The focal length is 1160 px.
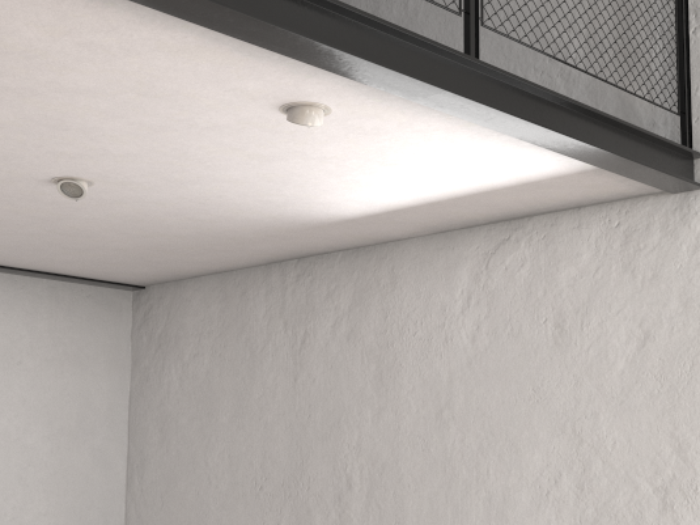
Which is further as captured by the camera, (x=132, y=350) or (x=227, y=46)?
(x=132, y=350)

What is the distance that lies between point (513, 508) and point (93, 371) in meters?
3.25

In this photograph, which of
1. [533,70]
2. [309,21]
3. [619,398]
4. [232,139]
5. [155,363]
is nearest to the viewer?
[309,21]

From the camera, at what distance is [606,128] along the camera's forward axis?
14.7 feet

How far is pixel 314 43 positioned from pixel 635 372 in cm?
243

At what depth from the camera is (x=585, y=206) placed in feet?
17.5

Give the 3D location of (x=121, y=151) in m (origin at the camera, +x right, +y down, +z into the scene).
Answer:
(-0.88, -0.42, 4.50)

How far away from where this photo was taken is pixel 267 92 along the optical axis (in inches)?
150

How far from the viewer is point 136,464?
7.52 metres

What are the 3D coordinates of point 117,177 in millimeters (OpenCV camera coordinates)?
(-973, -353, 4896)

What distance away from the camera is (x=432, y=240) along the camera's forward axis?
598 centimetres

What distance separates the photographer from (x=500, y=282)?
18.5 feet

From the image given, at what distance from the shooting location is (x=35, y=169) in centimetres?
479

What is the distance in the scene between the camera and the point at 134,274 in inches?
284

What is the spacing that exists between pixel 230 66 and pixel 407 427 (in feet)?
9.29

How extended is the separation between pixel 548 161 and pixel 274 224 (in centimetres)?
167

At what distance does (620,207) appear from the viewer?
5.21 meters

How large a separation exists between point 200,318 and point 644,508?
10.8ft

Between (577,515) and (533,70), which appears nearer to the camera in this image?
(577,515)

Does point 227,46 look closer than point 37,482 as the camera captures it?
Yes

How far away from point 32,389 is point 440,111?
4.12 metres

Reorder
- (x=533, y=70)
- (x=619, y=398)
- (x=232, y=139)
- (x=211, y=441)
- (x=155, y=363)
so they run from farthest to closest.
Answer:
1. (x=155, y=363)
2. (x=211, y=441)
3. (x=533, y=70)
4. (x=619, y=398)
5. (x=232, y=139)

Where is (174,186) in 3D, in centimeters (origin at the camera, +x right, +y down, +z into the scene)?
(-75, -32, 504)
